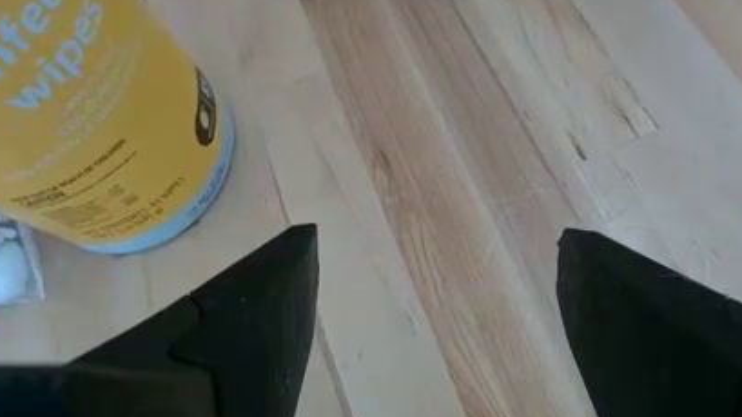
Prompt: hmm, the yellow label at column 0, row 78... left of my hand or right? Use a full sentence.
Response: Aligning the TCP with the yellow label at column 0, row 78 requires a shift to the left.

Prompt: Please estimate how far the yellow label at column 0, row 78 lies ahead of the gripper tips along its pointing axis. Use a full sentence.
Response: The axial distance from the jaws to the yellow label at column 0, row 78 is 2.9 inches.

